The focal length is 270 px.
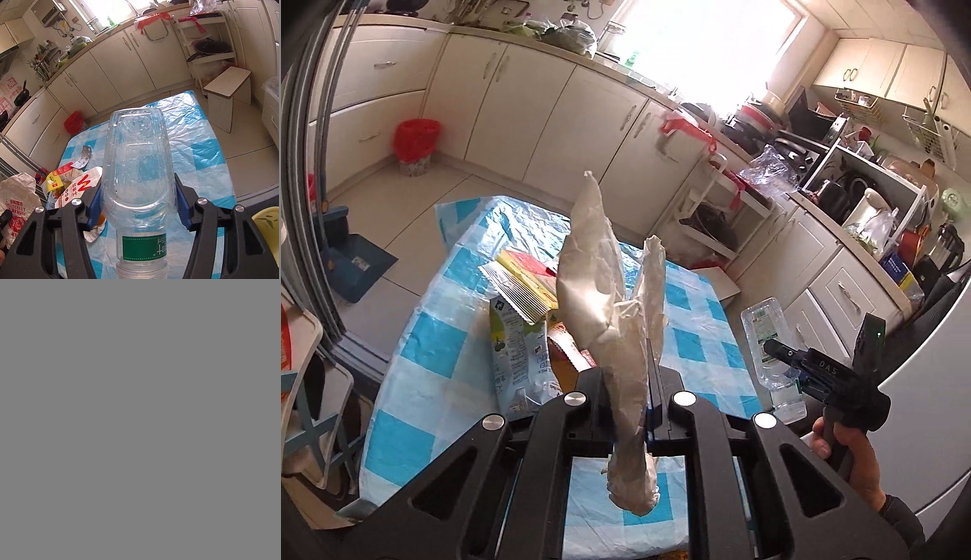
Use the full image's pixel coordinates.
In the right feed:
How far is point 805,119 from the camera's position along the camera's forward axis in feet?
3.924

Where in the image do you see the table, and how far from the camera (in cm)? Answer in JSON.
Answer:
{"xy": [424, 345], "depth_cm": 18.9}

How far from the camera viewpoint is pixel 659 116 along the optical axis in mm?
1038

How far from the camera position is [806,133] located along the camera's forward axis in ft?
3.988

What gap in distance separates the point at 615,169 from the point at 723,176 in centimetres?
51.4

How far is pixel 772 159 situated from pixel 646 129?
598 millimetres

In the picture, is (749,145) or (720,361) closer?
(720,361)

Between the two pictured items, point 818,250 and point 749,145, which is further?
point 749,145

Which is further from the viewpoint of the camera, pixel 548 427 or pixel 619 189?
pixel 619 189

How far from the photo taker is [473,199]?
441mm

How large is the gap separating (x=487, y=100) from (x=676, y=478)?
145.6 centimetres

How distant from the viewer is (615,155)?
3.811ft

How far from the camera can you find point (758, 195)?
1040 millimetres

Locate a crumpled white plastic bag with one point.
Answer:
(609, 302)

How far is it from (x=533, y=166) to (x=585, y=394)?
52.03 inches

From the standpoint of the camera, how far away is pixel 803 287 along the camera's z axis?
0.833 metres

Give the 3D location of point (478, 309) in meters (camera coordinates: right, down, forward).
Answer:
(-0.158, 0.032, 0.254)

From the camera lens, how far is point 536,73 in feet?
2.870

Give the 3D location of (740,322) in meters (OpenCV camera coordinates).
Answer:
(0.510, 0.187, 1.080)

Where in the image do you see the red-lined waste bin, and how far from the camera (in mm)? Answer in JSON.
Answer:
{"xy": [415, 144], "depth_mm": 811}
